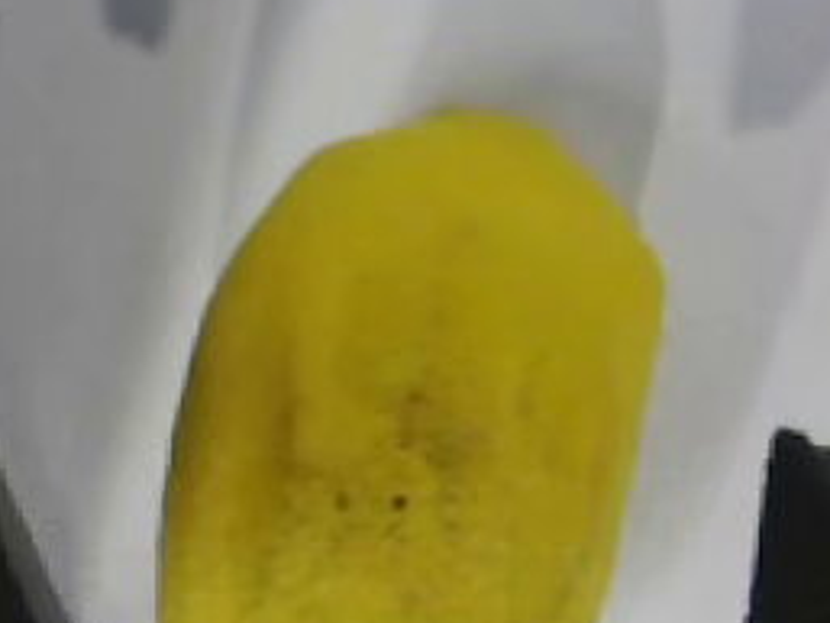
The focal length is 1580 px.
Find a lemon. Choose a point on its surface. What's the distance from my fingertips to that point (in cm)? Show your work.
Where the fingertips would meet: pixel (366, 557), depth ≈ 12.1 cm
Lemon: pixel (408, 443), depth ≈ 13.0 cm
Forward = object depth − fingertip depth = 13.0 − 12.1 = 0.9 cm
Right of the fingertips ≈ 0.3 cm
Down from the fingertips ≈ -0.7 cm
Straight-line distance = √(forward² + right² + down²) = √(0.9² + 0.3² + (-0.7)²) = 1.2 cm
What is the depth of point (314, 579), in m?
0.133
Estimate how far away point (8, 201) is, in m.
0.179
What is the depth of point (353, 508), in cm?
13.2
